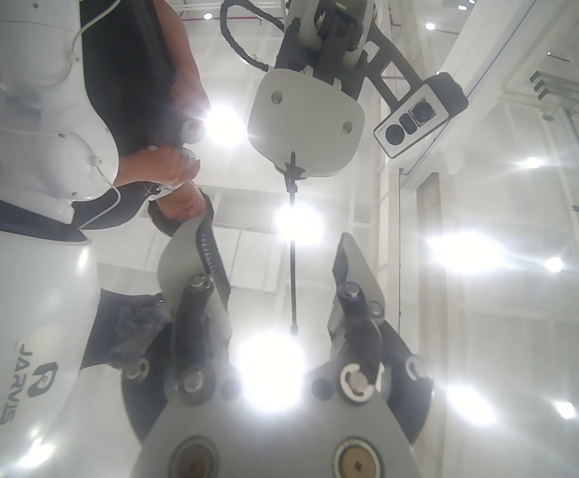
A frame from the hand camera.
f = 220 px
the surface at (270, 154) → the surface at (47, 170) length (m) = 0.316
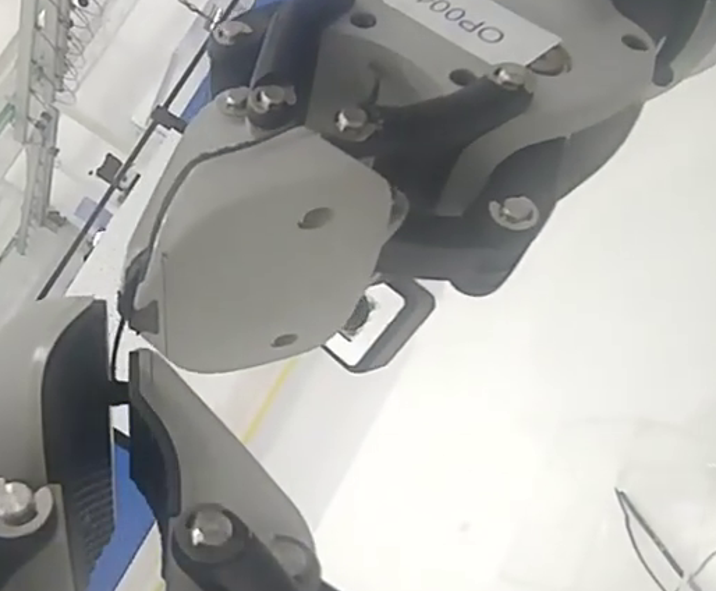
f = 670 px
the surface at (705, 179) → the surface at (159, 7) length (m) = 5.633
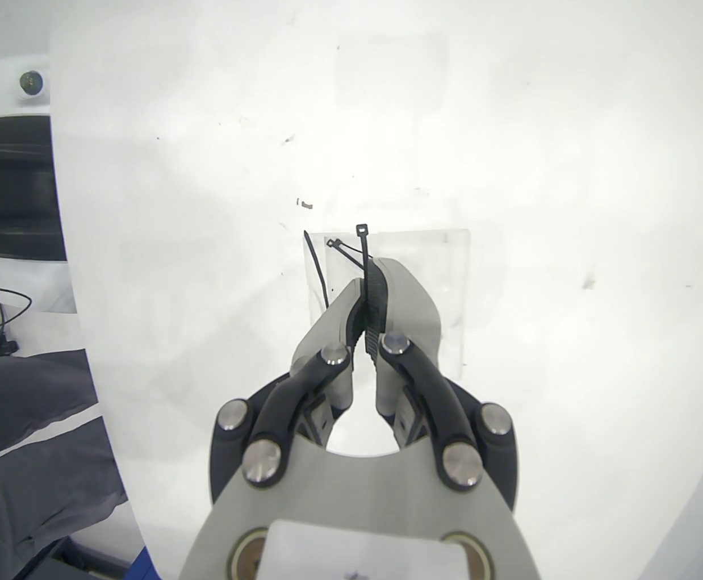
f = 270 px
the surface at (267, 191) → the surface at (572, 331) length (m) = 0.228
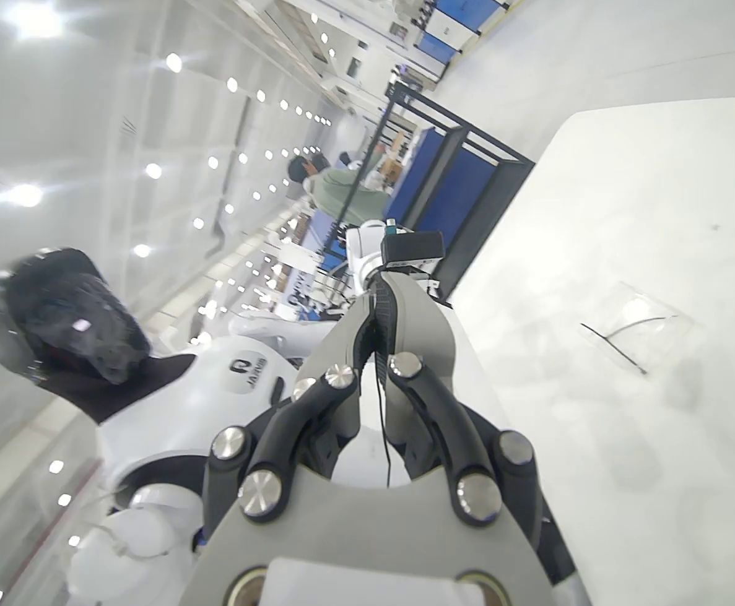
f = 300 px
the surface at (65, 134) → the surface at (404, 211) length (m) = 3.577
